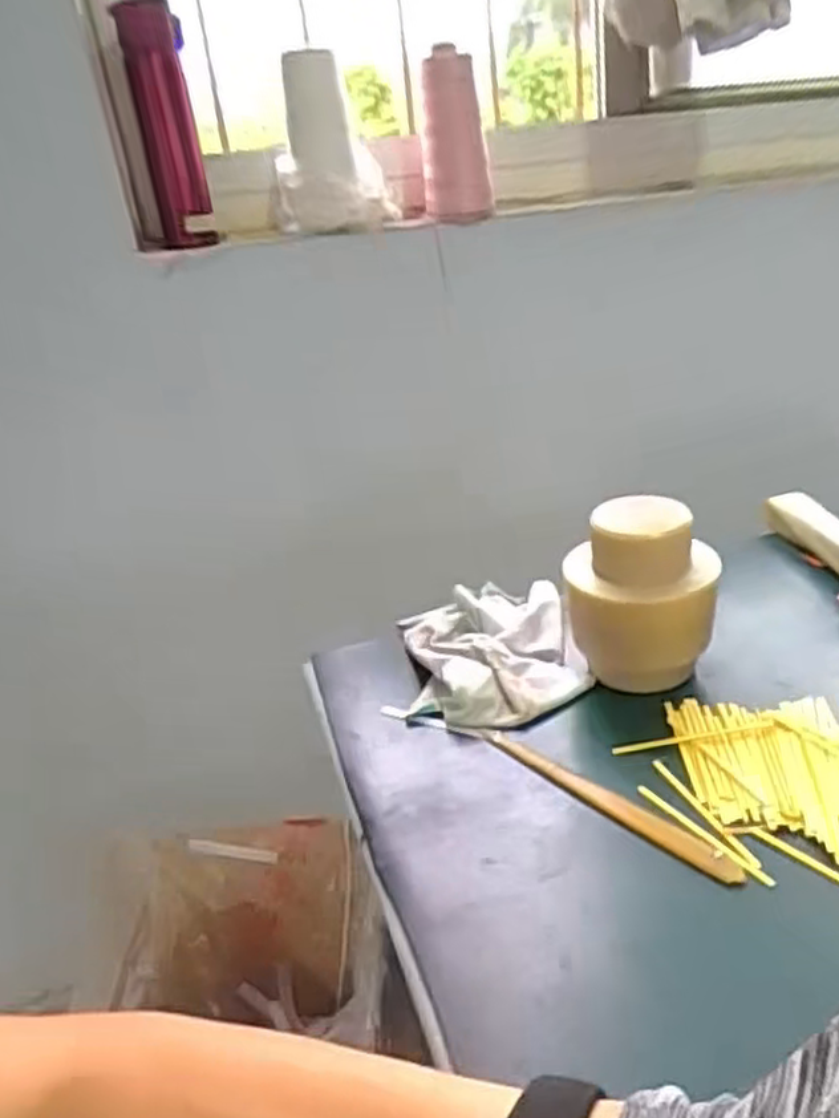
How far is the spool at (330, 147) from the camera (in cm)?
99.9
